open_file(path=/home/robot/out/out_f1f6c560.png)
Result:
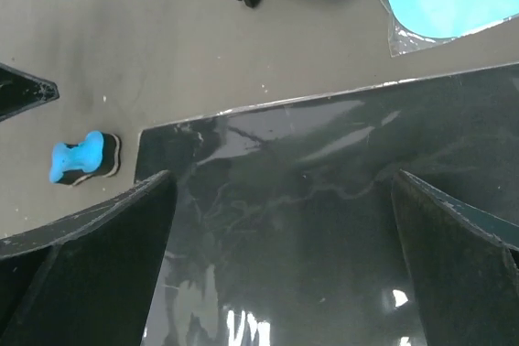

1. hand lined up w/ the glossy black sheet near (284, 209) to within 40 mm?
no
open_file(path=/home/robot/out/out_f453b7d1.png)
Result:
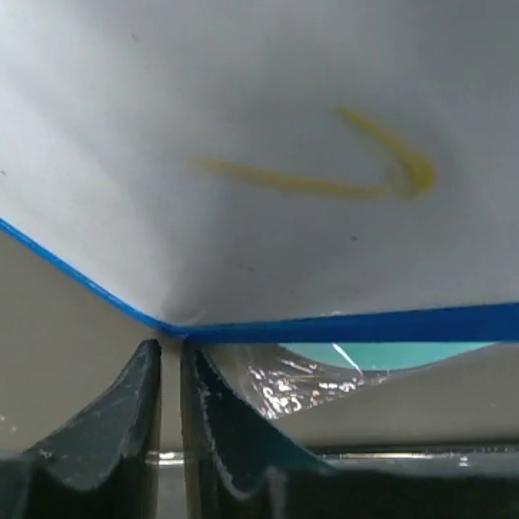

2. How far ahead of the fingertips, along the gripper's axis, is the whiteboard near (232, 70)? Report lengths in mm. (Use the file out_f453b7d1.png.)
Roughly 22 mm.
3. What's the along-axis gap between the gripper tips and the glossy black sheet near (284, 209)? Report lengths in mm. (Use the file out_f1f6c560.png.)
28 mm forward.
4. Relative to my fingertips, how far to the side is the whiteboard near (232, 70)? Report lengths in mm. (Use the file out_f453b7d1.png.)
For the whiteboard near (232, 70): 12 mm right.
